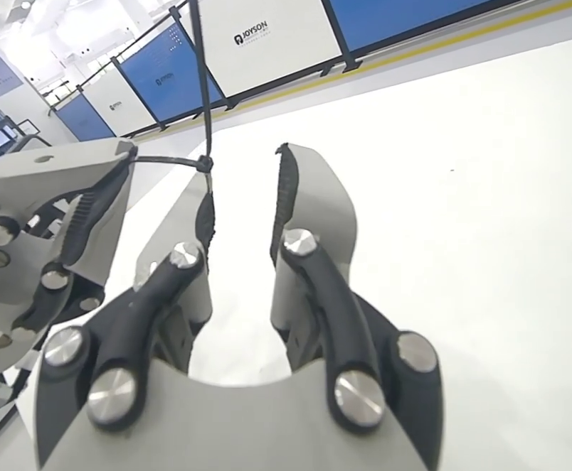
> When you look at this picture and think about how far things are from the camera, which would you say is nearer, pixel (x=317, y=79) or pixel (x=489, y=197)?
pixel (x=489, y=197)
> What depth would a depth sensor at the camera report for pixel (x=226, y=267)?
354 millimeters
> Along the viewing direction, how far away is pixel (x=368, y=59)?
2167 millimeters
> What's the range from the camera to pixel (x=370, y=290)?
261 millimeters
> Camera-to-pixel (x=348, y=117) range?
466 millimeters
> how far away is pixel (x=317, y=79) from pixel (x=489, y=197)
2456 millimeters
